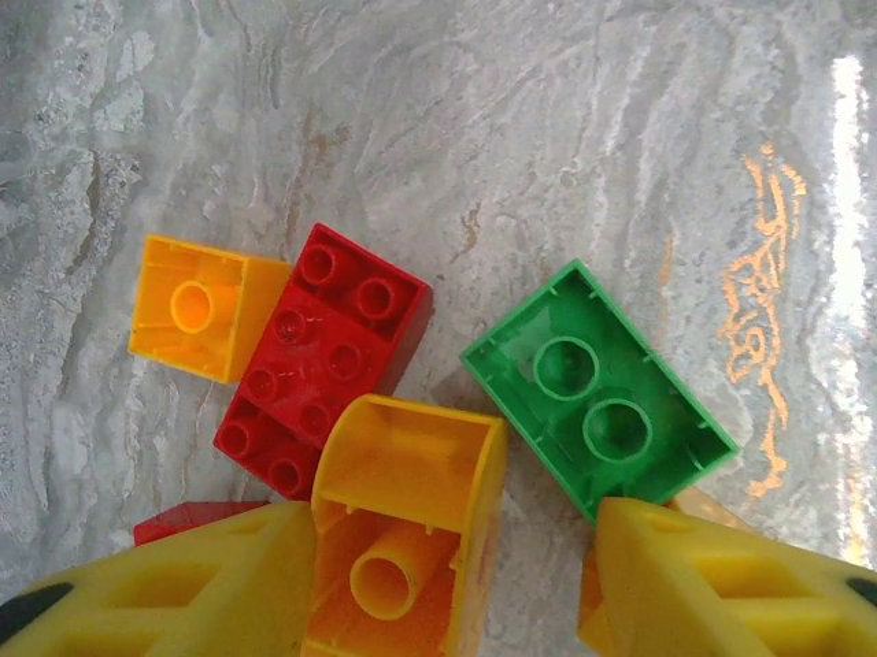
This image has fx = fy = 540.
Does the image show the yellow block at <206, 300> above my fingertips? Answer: Yes
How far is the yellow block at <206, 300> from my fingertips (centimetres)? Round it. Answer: 9cm
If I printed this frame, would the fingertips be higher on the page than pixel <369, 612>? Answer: Yes
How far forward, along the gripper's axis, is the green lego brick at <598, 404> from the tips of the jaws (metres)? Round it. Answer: 0.02m
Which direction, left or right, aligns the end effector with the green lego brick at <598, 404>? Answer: Right
